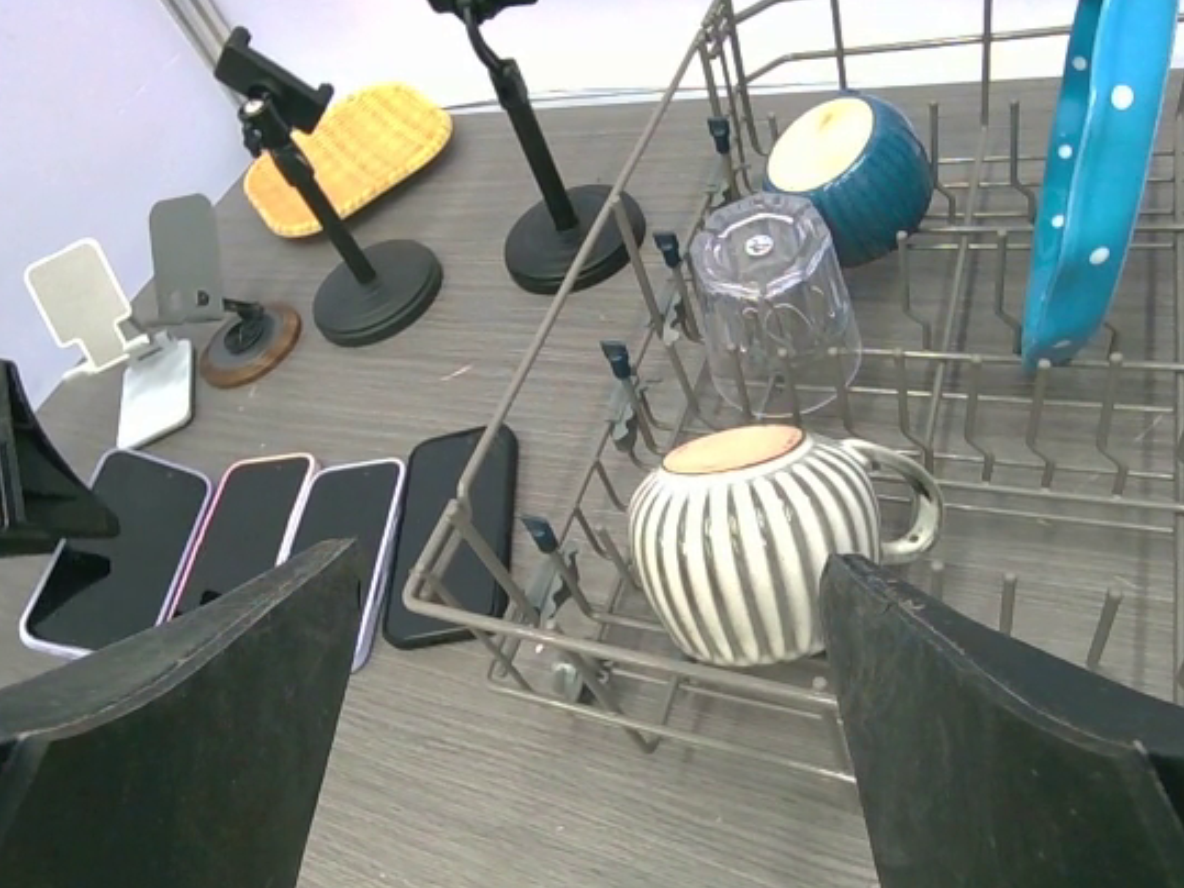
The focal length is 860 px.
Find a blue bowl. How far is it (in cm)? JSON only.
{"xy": [851, 154], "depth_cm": 43.9}
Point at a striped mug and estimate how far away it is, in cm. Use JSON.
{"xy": [739, 522], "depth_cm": 30.9}
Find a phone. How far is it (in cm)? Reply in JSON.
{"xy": [104, 592], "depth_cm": 57.0}
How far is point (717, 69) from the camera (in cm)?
75.4
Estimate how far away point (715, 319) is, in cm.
42.9
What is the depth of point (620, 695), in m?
0.433
